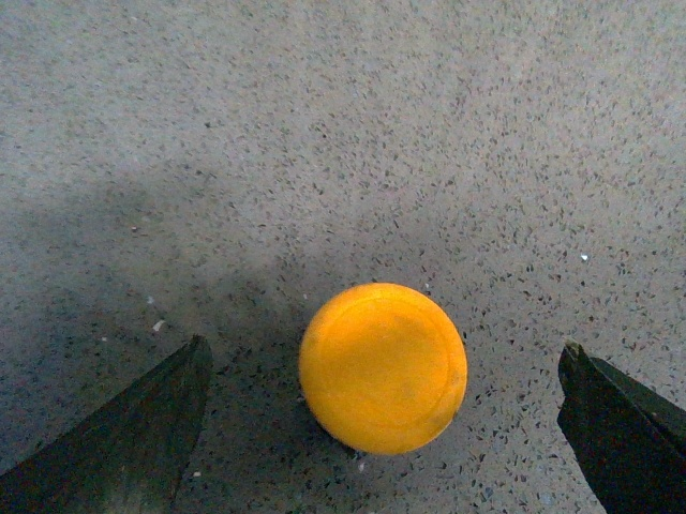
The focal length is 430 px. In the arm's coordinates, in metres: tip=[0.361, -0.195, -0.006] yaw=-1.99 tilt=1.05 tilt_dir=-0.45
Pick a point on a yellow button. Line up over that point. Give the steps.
Yellow button: pixel (383, 367)
Spot straight below the gripper: (380, 353)
Offset right in the picture ≈ 0.000 m
Offset up in the picture ≈ -0.007 m
Picture right, in the arm's axes = (cos(yaw), sin(yaw)) = (cos(-1.99), sin(-1.99)) = (-0.407, -0.913)
Picture up, in the arm's axes = (-sin(yaw), cos(yaw)) = (0.913, -0.407)
Move = offset right × picture right + offset up × picture up = 0.000 × (-0.407, -0.913) + (-0.007) × (0.913, -0.407) = (-0.006, 0.003) m
New position = tip + move = (0.361, -0.195) + (-0.006, 0.003) = (0.355, -0.192) m
Length of the move = √((-0.006)² + 0.003²) = 0.007 m
Lined up before moving (within 0.02 m)? 0.007 < 0.02, so yes
